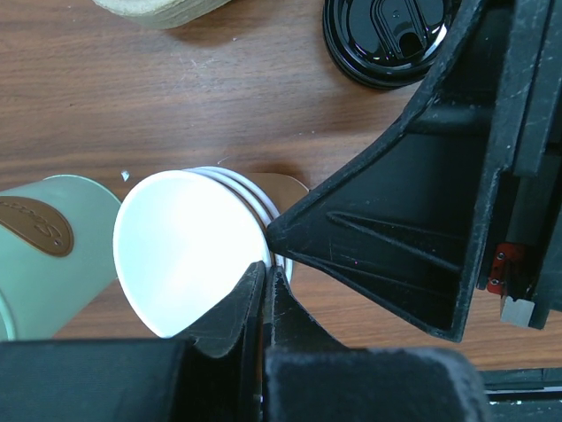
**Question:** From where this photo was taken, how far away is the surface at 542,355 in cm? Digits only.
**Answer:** 31.6

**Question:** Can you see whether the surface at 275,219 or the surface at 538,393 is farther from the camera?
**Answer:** surface at 538,393

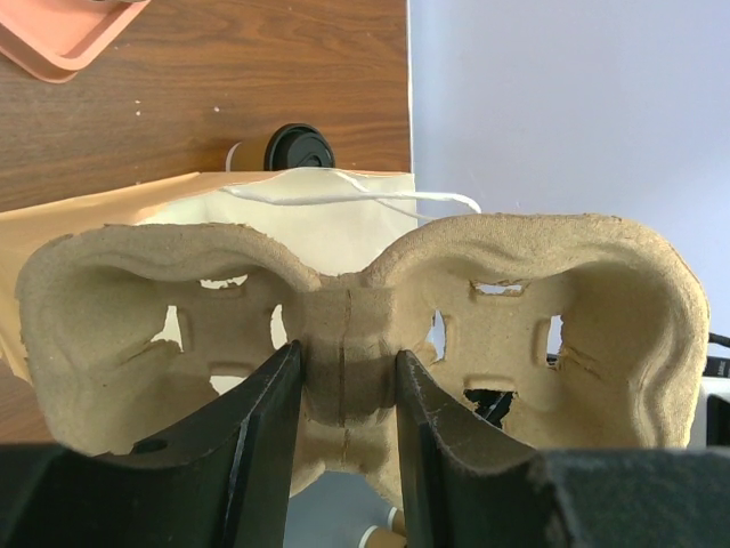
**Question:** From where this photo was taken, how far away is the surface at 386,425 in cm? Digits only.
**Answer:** 14.6

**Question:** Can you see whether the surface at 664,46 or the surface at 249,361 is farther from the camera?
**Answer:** surface at 664,46

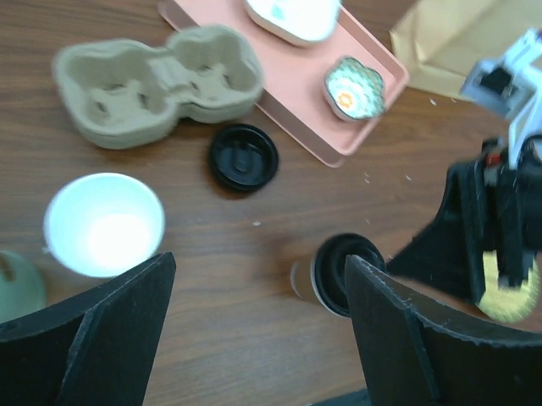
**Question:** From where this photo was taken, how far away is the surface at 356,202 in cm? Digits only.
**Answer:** 49.4

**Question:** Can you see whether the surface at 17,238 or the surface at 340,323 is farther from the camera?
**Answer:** surface at 340,323

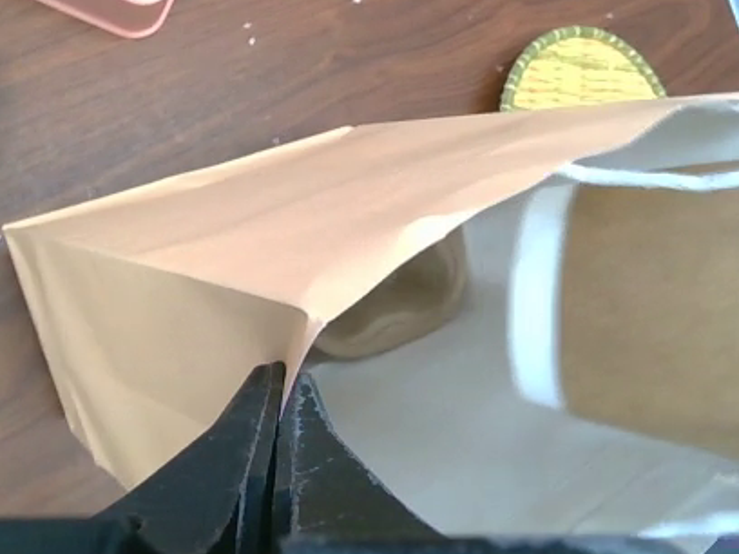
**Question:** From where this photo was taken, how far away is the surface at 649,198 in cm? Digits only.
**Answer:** 17.3

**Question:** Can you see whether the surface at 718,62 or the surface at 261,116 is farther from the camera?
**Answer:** surface at 718,62

